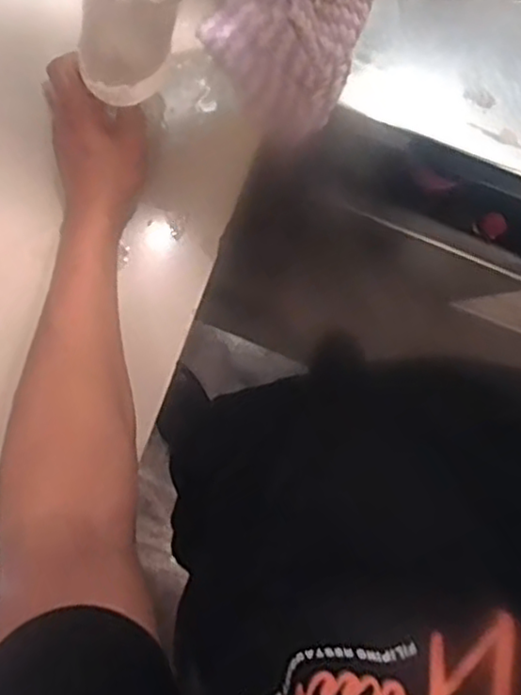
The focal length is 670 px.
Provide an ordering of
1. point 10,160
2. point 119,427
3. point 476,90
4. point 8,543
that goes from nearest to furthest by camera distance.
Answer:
1. point 8,543
2. point 119,427
3. point 10,160
4. point 476,90

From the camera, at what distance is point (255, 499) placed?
1.268 metres

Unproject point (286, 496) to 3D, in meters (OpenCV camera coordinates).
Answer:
(0.038, 0.257, 1.300)

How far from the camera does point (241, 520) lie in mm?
1249

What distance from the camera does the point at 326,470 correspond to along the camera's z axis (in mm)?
1329

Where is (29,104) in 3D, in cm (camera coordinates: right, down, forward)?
(-20.2, -21.1, 54.4)

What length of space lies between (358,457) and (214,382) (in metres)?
0.302

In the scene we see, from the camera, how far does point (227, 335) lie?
128.2 cm

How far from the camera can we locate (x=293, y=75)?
0.534 m

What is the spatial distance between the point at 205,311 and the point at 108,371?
837 mm

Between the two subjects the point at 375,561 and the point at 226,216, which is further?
the point at 375,561

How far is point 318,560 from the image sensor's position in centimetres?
129.7

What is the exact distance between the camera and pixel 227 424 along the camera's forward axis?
127.3 centimetres

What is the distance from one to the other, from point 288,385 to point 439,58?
82.7cm

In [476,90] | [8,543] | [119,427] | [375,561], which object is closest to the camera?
[8,543]

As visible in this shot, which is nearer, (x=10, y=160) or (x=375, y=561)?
(x=10, y=160)

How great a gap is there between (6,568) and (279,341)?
99.2 centimetres

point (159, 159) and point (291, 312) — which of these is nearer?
point (159, 159)

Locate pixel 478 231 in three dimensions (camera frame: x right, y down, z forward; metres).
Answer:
(0.305, -0.170, 0.998)

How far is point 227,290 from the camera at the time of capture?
4.165ft

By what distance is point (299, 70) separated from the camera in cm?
53.4

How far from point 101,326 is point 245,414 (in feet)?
2.888

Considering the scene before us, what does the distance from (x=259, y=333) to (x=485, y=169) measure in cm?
74.3
